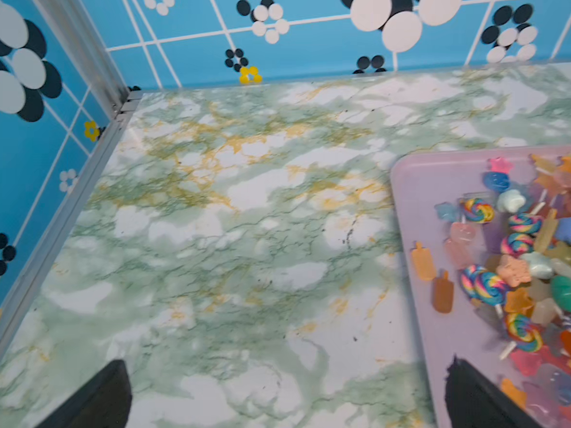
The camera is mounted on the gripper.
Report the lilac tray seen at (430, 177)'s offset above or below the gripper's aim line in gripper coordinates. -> 5.8 cm down
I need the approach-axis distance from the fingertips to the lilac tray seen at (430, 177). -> ~26.2 cm
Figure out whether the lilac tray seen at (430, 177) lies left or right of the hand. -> Right
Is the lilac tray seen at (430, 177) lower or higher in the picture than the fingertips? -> Higher
